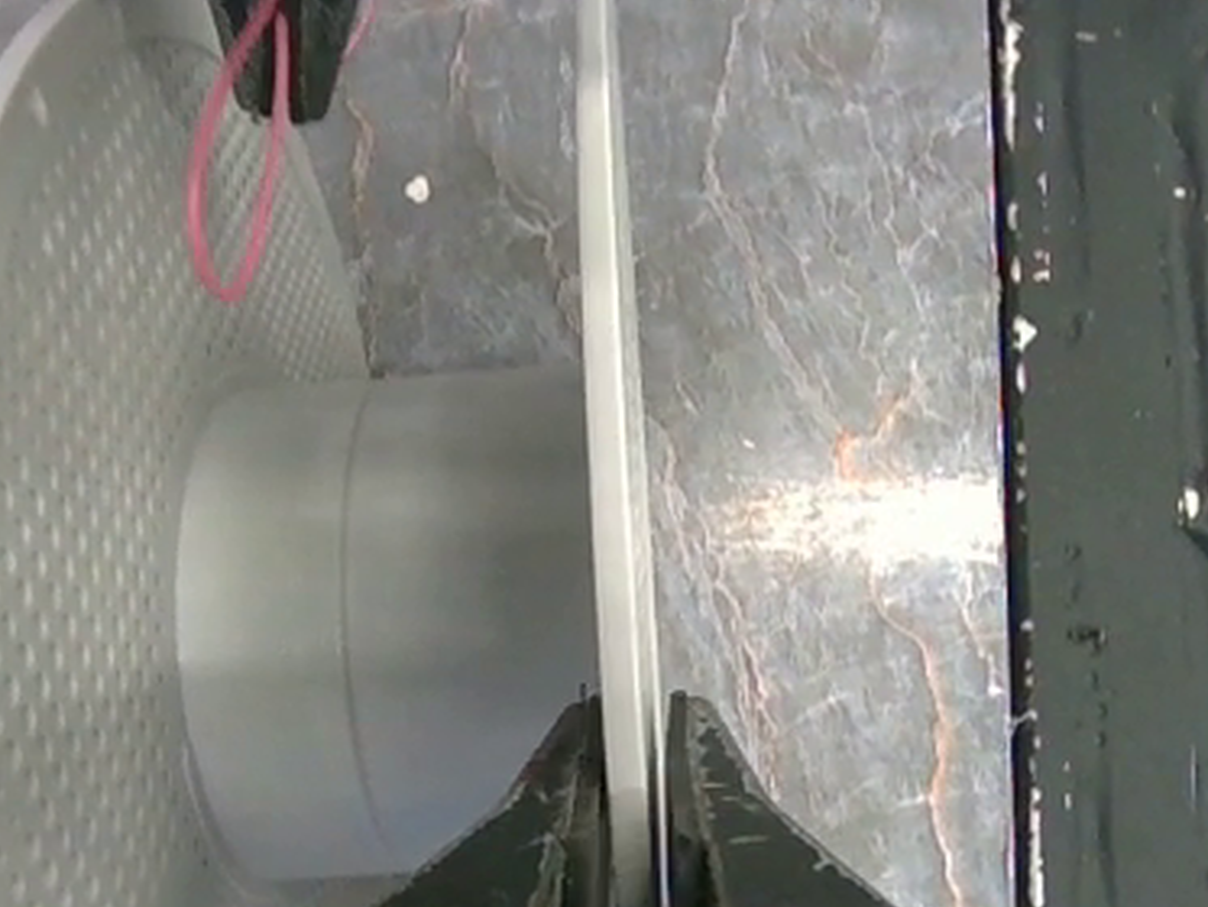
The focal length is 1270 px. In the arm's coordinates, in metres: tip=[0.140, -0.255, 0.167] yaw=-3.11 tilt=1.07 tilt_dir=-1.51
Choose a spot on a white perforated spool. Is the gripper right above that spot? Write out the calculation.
White perforated spool: at (69, 348)
Going straight down, the gripper lands at: (634, 735)
Gap right in the image ≈ -0.065 m
Gap up in the image ≈ 0.044 m
Image right, in the arm's axes = (cos(yaw), sin(yaw)) = (cos(-3.11), sin(-3.11)) = (-1.000, -0.032)
Image up, in the arm's axes = (-sin(yaw), cos(yaw)) = (0.032, -1.000)
Move = gap right * image right + gap up * image up = -0.065 * (-1.000, -0.032) + 0.044 * (0.032, -1.000) = (0.066, -0.042) m
Goal = tip + move = (0.140, -0.255) + (0.066, -0.042) = (0.206, -0.297) m
Distance to move = sqrt(0.066^2 + (-0.042)^2) = 0.078 m
Lined up (within 0.02 m)? 0.078 >= 0.02, so no
